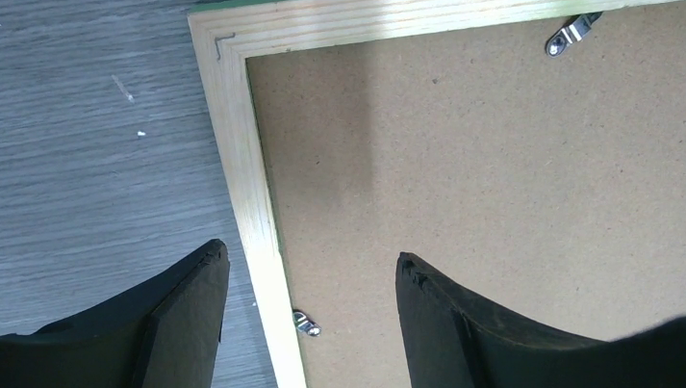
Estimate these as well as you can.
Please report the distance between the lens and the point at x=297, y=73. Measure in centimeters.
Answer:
15.3 cm.
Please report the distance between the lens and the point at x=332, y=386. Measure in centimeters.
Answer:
25.0 cm.
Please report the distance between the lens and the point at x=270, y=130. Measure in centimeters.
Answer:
16.2 cm.
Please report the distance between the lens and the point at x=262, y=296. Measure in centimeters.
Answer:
19.3 cm.
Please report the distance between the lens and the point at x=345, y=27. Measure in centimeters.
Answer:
14.2 cm.
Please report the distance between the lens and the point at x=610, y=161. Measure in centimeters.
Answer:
19.7 cm.
